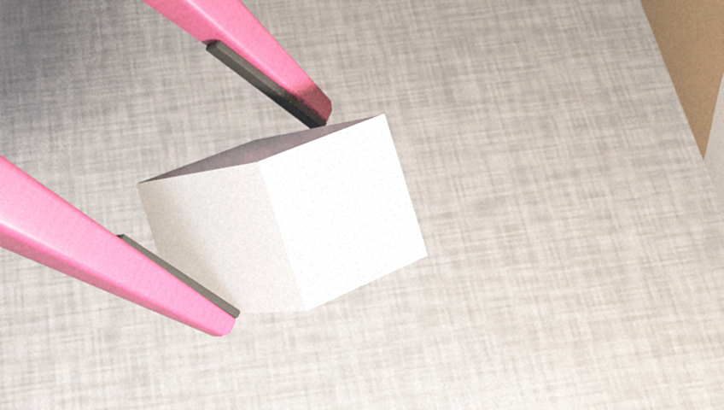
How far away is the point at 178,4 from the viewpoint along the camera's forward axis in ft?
1.30

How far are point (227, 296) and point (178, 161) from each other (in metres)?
0.32

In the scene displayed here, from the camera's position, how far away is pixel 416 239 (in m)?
0.40

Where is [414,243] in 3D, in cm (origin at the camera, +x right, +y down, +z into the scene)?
(1.3, 1.0, 40.2)

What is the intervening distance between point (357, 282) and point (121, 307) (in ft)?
0.96

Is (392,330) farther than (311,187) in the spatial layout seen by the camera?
Yes

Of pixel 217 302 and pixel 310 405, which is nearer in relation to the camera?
pixel 217 302

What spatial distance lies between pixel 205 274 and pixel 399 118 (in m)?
0.33

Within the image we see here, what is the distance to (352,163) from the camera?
0.39 m

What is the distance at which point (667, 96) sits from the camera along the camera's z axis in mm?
741

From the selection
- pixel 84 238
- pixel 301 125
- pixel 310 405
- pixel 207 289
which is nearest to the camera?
pixel 84 238

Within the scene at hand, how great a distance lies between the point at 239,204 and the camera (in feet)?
1.27

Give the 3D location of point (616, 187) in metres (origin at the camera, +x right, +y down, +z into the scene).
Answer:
(0.111, -0.008, 0.708)

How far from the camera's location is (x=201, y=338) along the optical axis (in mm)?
657

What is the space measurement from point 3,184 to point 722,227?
410 millimetres

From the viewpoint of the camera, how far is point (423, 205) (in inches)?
27.58

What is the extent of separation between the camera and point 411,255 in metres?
0.40
